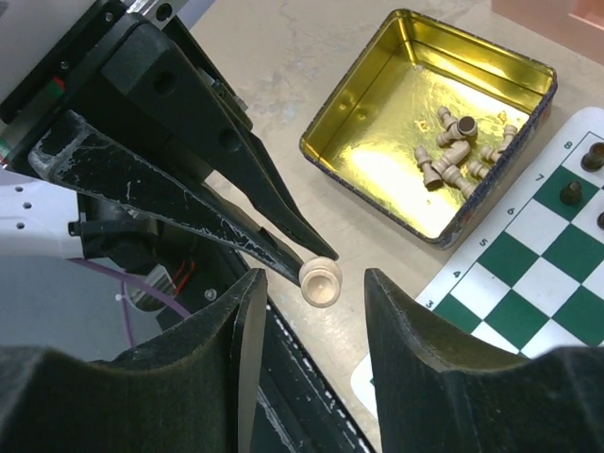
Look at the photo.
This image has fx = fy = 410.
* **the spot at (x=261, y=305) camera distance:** 12.8 cm
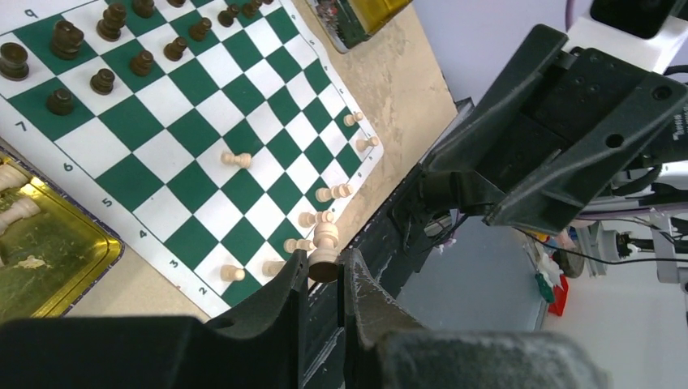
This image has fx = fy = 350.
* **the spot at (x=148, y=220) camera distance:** 29.7 cm
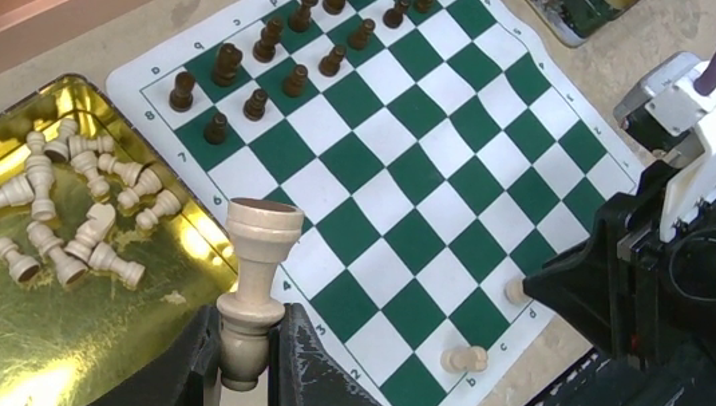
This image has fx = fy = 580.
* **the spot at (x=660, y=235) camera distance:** 28.7 cm
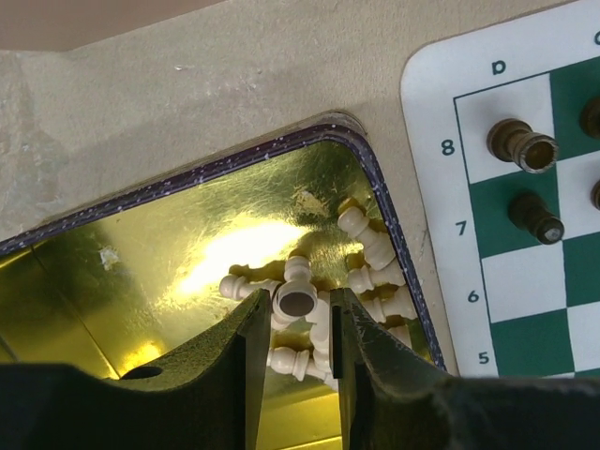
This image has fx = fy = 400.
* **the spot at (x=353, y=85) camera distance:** 16.0 cm
